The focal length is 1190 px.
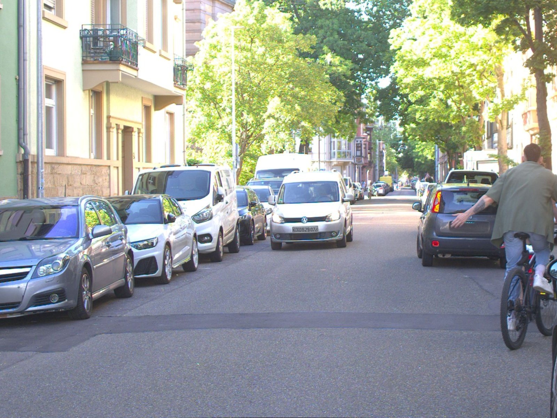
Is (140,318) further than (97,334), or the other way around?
(140,318)

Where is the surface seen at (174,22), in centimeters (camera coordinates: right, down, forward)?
(-317, -568, 3656)

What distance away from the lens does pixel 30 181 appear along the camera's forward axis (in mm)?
25503

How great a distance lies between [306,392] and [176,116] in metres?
32.9

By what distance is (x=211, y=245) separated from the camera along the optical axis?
2333cm

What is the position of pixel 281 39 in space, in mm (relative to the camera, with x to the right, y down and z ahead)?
(174, -8753, 62021)

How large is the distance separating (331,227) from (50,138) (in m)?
6.62

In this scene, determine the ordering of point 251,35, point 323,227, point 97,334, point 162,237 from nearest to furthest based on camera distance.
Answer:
point 97,334
point 162,237
point 323,227
point 251,35

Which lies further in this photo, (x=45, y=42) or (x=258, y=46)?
(x=258, y=46)

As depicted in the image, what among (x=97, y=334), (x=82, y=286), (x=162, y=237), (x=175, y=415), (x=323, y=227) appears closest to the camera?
(x=175, y=415)

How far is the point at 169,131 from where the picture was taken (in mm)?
39904

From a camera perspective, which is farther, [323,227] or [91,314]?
[323,227]

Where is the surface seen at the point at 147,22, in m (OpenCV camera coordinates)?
(-3.58, -5.05, 32.47)

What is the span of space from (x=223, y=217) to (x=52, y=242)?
33.0ft

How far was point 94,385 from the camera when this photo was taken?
913 centimetres

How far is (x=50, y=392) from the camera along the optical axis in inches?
351

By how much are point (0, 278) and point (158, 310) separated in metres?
2.29

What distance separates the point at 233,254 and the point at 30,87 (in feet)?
18.4

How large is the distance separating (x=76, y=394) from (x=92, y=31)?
74.3 feet

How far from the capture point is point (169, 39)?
1383 inches

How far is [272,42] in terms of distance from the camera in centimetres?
6121

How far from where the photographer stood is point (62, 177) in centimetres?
2777

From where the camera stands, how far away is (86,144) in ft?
98.4
